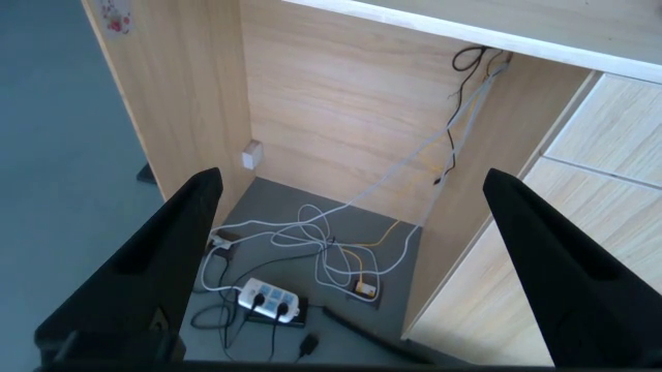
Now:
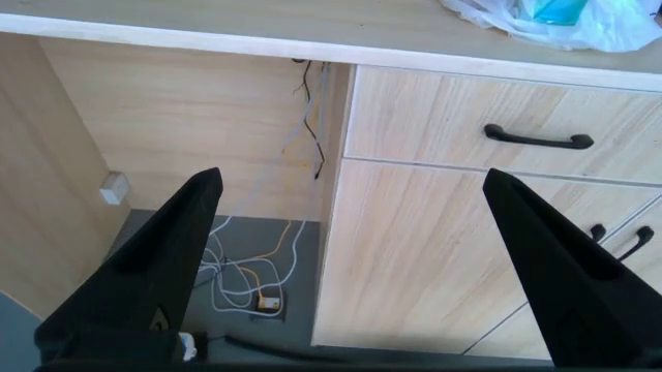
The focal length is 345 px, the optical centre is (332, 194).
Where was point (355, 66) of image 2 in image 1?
[599, 74]
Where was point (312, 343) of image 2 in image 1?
[403, 336]
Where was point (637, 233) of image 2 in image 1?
out of view
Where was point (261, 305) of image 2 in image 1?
[358, 288]
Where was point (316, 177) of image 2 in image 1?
[435, 183]
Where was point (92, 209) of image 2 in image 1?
[234, 168]
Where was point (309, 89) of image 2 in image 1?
[462, 98]
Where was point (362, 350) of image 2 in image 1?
[450, 357]
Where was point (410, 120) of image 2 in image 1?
[631, 131]
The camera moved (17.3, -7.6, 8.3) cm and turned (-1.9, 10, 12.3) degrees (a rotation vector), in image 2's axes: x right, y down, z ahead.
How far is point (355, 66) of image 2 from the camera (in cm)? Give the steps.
In image 1: (599, 74)
Lens distortion: small
With the camera's turn undone = (599, 74) rotated by (1.9, -10, -12.3) degrees = (488, 30)
Parallax in x = 488 − 355 = 133 px
Pixels from centre = 488 − 332 = 156 px
Depth = (focal length × move right − pixels from centre × move ahead) ÷ parallax = (345 × 17.3 − 156 × 8.3) ÷ 133 = (5968.5 − 1294.8) ÷ 133 = 4673.7 ÷ 133 = 35.1 cm
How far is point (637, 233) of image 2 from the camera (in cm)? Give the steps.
In image 1: out of view, so can't triangulate
Depth ≈ 54.0 cm
